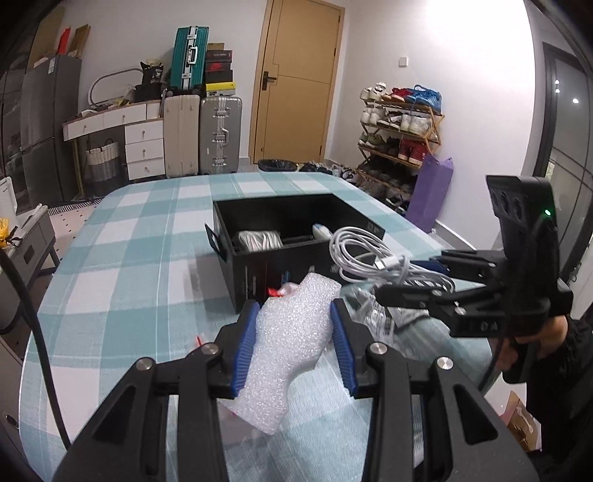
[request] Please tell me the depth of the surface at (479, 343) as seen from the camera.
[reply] 198 mm.
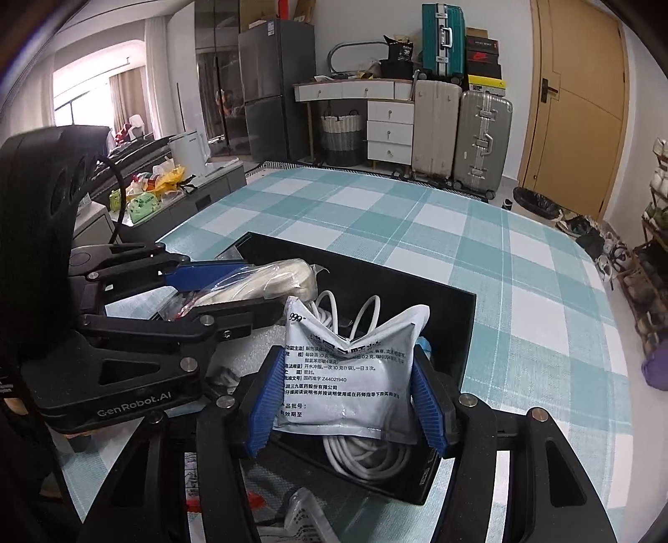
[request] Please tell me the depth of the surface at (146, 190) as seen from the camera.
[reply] 722 mm.
